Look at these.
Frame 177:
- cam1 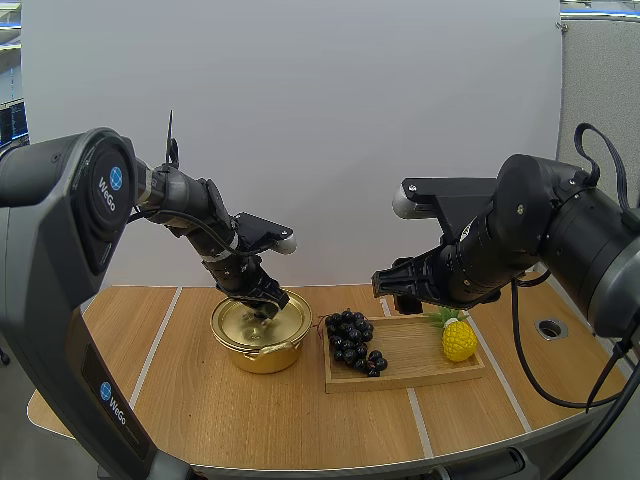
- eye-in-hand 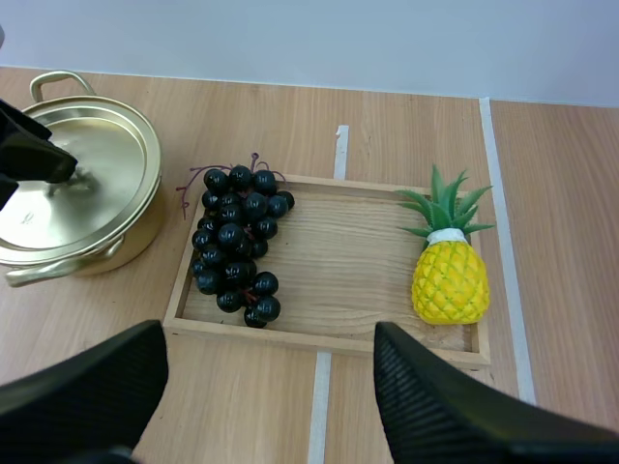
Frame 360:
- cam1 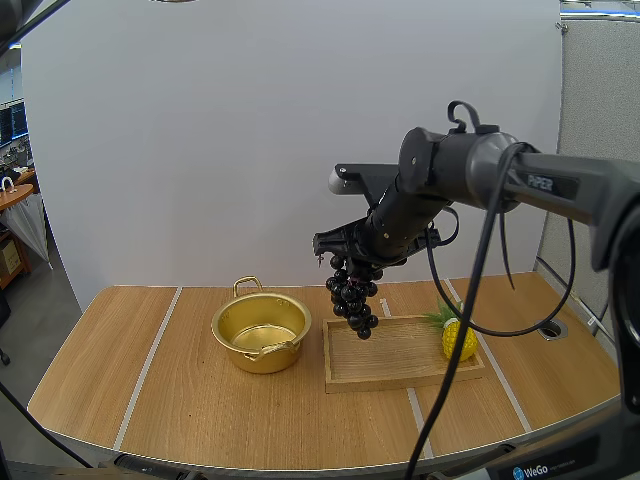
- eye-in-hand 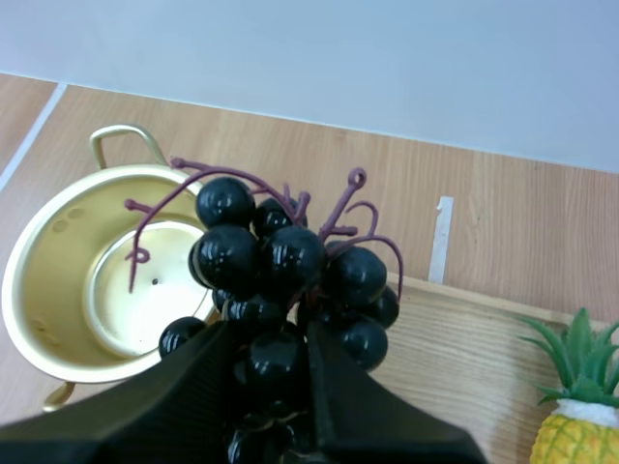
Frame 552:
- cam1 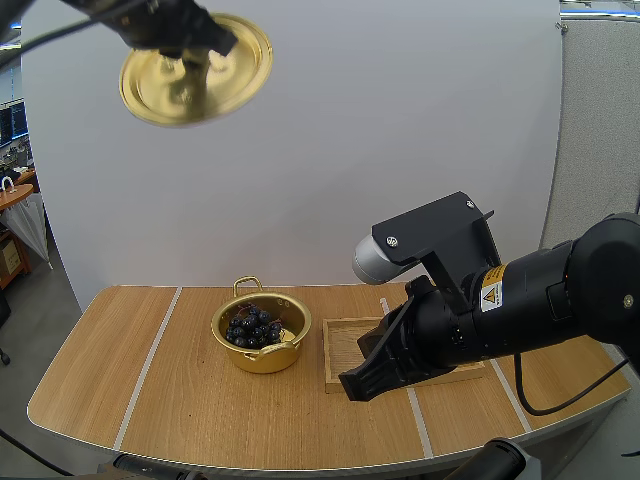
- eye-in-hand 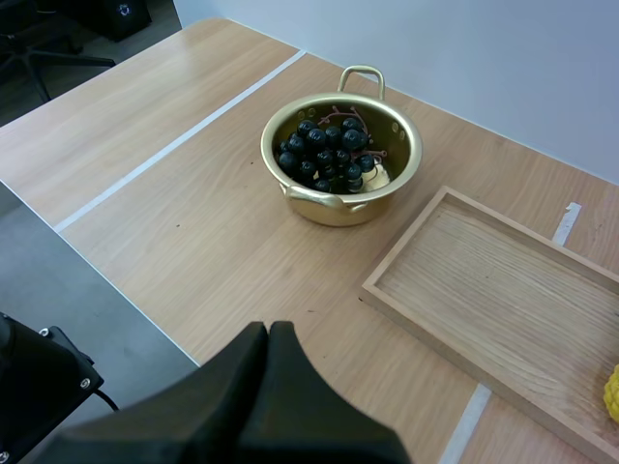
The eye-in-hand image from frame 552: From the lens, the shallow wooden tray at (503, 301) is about 35 centimetres away.
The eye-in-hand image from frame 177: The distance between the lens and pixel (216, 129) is 43 centimetres.
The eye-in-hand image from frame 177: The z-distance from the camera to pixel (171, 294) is 34 centimetres.
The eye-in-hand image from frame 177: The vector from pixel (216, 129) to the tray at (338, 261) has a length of 22 centimetres.
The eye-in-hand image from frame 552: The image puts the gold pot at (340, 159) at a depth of 40 centimetres.
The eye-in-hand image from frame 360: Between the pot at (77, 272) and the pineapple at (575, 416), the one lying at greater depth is the pot.
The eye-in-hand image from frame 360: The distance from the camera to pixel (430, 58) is 28 centimetres.
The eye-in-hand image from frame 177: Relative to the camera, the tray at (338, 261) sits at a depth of 35 centimetres.
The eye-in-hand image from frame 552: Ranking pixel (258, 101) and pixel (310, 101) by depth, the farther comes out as pixel (258, 101).
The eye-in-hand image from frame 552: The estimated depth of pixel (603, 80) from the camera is 38 centimetres.
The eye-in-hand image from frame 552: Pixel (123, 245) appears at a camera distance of 41 centimetres.
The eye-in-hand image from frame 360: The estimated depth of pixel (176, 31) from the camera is 33 centimetres.
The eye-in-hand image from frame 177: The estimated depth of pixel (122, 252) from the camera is 33 centimetres.
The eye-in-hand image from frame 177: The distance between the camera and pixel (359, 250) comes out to 35 centimetres.
